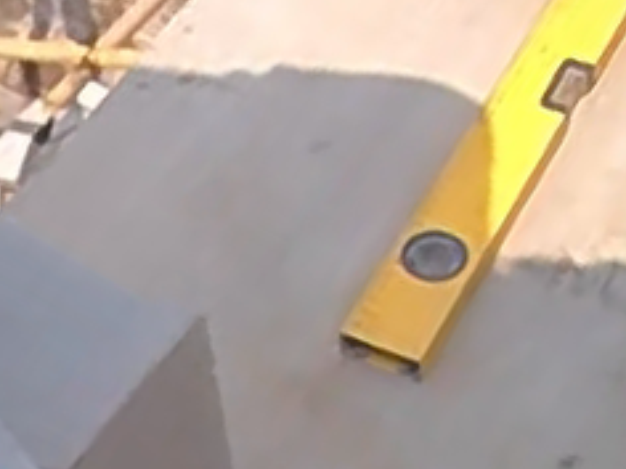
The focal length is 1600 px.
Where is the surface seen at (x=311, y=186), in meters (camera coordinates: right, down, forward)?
(-0.001, -0.029, 0.956)

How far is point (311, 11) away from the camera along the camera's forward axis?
3.634ft

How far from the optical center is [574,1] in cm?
106.6

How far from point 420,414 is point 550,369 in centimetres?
7.9

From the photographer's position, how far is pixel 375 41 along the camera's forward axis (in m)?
1.084

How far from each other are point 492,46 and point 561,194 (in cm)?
14.4

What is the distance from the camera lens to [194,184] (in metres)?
0.963

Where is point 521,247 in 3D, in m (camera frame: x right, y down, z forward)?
(0.121, 0.008, 0.927)

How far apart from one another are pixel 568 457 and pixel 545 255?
0.456 feet

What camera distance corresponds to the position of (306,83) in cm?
104.2

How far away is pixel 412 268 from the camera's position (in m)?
0.901

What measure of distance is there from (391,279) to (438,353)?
56 millimetres

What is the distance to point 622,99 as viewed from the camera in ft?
3.322

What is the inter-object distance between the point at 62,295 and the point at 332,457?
0.223 m

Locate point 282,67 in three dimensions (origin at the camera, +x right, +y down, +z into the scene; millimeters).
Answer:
(-20, -111, 1063)

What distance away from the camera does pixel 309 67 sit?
108.1cm

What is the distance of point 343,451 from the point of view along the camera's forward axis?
2.731 ft

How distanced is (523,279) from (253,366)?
17.0cm
